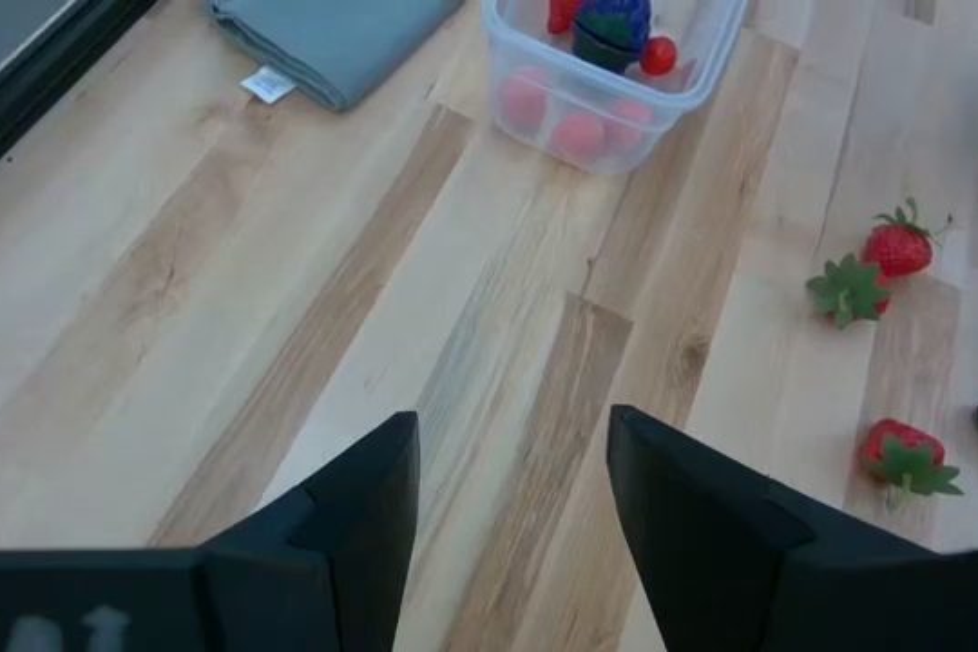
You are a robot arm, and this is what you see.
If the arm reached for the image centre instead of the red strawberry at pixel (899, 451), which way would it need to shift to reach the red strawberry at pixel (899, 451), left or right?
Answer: Right
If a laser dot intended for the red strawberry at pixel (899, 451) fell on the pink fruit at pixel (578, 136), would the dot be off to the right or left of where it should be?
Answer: Left
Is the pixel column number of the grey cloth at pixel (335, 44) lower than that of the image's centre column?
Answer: Yes
